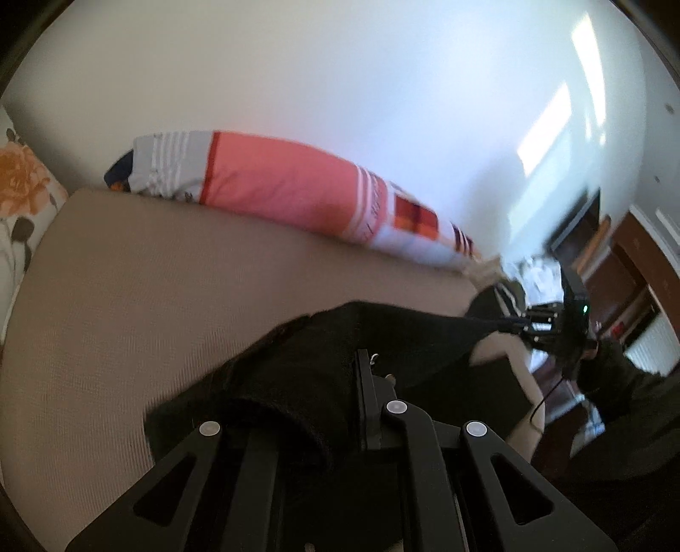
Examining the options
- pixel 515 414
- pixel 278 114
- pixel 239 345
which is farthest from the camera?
pixel 515 414

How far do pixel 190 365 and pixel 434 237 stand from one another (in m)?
0.616

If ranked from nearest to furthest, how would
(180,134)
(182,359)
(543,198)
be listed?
(182,359), (180,134), (543,198)

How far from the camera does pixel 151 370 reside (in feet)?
0.653

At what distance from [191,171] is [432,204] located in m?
0.630

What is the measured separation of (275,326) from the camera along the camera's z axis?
1.074 feet

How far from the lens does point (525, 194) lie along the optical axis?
827 mm

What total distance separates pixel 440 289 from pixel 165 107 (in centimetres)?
78.8

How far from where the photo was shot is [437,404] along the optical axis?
14.94 inches

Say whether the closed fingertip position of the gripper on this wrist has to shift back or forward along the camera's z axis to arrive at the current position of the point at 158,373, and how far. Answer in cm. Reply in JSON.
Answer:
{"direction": "forward", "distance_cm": 7.2}

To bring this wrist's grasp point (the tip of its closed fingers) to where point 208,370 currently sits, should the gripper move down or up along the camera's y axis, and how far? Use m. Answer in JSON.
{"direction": "down", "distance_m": 0.051}

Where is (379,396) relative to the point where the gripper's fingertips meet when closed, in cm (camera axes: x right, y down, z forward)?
(1.4, 0.5, -4.1)

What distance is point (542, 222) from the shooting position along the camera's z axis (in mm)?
1052

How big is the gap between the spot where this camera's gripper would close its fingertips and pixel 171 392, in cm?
18.8

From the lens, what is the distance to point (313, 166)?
17.61 inches

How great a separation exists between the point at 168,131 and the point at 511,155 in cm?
93.7

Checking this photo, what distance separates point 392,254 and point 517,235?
0.845 metres

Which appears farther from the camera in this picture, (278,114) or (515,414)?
(515,414)

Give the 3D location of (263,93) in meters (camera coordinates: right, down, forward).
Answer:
(-0.136, -0.344, 0.353)

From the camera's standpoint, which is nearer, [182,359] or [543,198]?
[182,359]

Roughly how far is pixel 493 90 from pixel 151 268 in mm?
839

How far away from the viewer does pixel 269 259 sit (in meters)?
0.407

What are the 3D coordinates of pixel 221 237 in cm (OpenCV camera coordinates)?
(-18.8, -8.0, 37.7)

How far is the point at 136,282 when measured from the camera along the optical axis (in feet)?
0.802

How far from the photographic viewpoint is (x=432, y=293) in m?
0.660

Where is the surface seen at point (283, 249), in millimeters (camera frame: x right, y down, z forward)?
(-99, -68, 443)

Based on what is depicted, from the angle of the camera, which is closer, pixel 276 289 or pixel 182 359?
pixel 182 359
